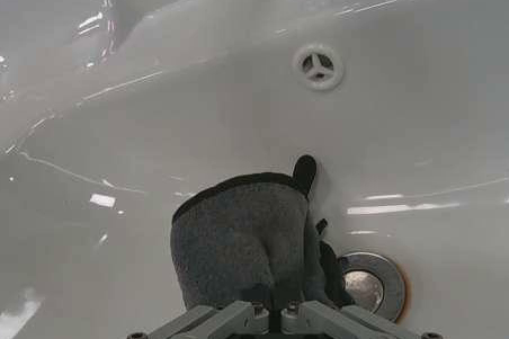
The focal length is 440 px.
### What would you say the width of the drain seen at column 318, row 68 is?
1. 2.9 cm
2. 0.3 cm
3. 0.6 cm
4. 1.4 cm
1

